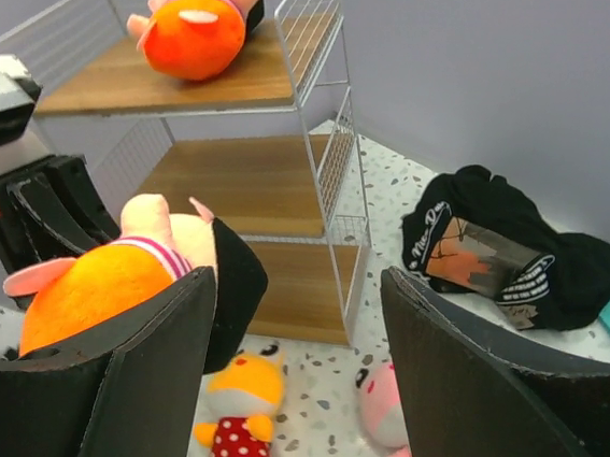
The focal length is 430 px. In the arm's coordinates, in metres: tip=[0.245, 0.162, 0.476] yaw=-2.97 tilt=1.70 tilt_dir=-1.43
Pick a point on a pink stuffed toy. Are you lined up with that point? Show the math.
Pink stuffed toy: at (379, 393)
Going straight down, the gripper lands: below the image
Error right in the image ≈ 0.009 m
Error up in the image ≈ 0.133 m
Image right, in the arm's axes = (cos(yaw), sin(yaw)) = (cos(-2.97), sin(-2.97)) = (-0.985, -0.171)
Image up, in the arm's axes = (-sin(yaw), cos(yaw)) = (0.171, -0.985)
Move = error right · image right + error up · image up = 0.009 · (-0.985, -0.171) + 0.133 · (0.171, -0.985) = (0.014, -0.133) m
Target = tip + move = (0.245, 0.162) + (0.014, -0.133) = (0.259, 0.029) m
Length of the move = √(0.014² + (-0.133)²) = 0.134 m
Lined up (within 0.02 m)? 0.134 ≥ 0.02, so no
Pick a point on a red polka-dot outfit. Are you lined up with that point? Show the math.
Red polka-dot outfit: at (238, 452)
Going straight down, the gripper lands: below the image
Error right in the image ≈ -0.162 m
Error up in the image ≈ 0.083 m
Image right, in the arm's axes = (cos(yaw), sin(yaw)) = (cos(-2.97), sin(-2.97)) = (-0.985, -0.171)
Image up, in the arm's axes = (-sin(yaw), cos(yaw)) = (0.171, -0.985)
Move = error right · image right + error up · image up = -0.162 · (-0.985, -0.171) + 0.083 · (0.171, -0.985) = (0.174, -0.054) m
Target = tip + move = (0.245, 0.162) + (0.174, -0.054) = (0.419, 0.108) m
Length of the move = √(0.174² + (-0.054)²) = 0.182 m
Lined up (within 0.02 m)? 0.182 ≥ 0.02, so no
